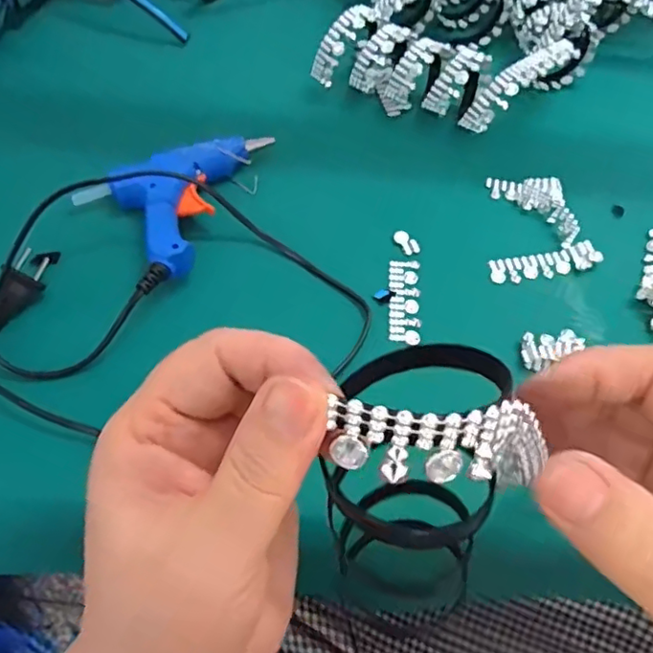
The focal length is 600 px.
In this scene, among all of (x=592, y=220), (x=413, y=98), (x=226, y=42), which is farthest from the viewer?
(x=226, y=42)

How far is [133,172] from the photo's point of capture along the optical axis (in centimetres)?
40.5

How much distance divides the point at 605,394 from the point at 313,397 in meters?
0.083

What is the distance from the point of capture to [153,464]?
0.512 feet

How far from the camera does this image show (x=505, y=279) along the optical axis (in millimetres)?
410

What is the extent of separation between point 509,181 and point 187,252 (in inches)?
9.84

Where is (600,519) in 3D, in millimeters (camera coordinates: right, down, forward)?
(64, 45, 139)

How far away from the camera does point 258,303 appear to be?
44.5 cm

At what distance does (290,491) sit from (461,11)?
56.7 centimetres

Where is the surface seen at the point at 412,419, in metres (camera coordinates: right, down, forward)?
(0.020, 0.022, 0.142)

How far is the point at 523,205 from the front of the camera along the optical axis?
44.1 centimetres

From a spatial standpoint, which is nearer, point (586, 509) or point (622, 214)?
point (586, 509)

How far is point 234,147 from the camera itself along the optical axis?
1.445ft

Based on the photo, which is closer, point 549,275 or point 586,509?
point 586,509

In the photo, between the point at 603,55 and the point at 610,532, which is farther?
the point at 603,55

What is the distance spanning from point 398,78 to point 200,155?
17.0cm

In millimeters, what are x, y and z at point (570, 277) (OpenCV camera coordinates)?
(169, -34, 413)

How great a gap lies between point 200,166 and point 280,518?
338mm

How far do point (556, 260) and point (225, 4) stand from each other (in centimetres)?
39.0

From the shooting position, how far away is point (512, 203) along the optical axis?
446 millimetres

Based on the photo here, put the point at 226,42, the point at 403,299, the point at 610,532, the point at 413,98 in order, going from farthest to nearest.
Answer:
the point at 226,42 > the point at 413,98 > the point at 403,299 > the point at 610,532

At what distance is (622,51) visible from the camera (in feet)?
1.732

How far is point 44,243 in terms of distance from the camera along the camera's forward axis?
41.2cm
